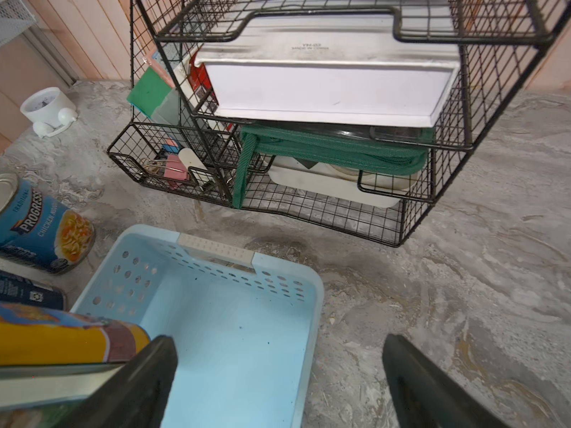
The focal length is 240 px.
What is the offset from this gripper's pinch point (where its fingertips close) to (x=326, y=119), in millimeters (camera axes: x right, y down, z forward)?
(33, -119, 93)

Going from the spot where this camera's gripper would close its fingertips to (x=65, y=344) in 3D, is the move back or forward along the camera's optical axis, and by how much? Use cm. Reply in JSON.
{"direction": "forward", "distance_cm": 4.0}

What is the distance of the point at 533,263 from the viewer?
0.853ft

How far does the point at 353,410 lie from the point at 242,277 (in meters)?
0.154

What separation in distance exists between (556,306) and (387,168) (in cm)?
21.2

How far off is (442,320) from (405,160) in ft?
0.515

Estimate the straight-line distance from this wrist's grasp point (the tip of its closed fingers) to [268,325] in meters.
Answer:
0.183

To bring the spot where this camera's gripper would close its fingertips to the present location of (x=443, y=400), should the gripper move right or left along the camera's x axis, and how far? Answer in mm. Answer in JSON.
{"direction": "right", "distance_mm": 42}

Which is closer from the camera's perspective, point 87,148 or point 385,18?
point 385,18

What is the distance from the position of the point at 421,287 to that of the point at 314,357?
5.31 inches

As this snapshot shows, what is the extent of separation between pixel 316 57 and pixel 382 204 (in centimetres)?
18.7

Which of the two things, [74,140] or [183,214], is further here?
[74,140]

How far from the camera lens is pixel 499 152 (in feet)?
1.098

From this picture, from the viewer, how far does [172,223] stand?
35.6 cm

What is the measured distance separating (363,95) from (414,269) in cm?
19.5

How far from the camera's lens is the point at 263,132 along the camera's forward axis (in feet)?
0.780

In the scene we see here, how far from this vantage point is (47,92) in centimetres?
54.1

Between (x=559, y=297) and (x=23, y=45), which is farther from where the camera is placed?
(x=23, y=45)

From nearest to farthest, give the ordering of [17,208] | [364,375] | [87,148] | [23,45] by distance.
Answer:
[364,375] < [17,208] < [87,148] < [23,45]

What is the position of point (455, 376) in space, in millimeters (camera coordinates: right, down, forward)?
(155, 138, 223)

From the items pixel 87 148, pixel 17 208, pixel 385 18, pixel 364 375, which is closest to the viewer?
pixel 385 18

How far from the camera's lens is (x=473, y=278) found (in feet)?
0.855

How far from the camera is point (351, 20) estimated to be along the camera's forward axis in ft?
0.562

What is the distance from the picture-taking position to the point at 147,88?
1.185 ft

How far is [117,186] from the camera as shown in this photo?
0.413 metres

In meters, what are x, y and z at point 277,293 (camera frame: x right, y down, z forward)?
(-0.009, 0.081, 0.264)

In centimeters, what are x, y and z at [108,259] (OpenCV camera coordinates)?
(-18.5, 4.4, 24.8)
